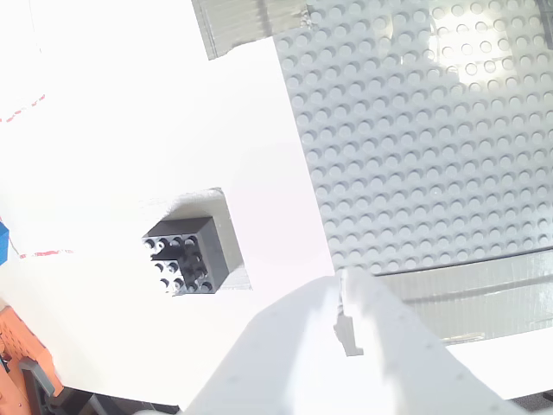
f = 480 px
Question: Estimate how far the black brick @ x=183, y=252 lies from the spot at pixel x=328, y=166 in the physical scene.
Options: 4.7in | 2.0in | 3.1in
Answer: 3.1in

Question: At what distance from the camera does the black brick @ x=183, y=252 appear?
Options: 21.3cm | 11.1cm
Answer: 21.3cm

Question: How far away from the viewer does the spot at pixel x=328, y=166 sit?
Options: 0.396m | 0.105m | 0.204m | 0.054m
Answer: 0.204m

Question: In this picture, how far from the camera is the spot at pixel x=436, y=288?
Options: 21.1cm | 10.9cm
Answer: 21.1cm

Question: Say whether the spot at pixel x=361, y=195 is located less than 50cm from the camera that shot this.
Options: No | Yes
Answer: Yes

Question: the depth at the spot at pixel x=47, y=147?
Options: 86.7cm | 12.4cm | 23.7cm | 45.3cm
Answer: 23.7cm

